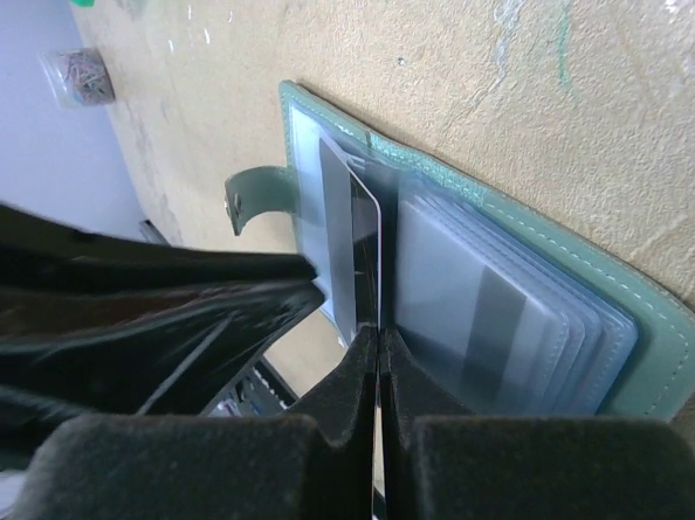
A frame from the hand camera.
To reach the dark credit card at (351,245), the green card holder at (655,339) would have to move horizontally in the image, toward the left.
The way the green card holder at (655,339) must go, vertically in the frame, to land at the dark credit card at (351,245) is up.
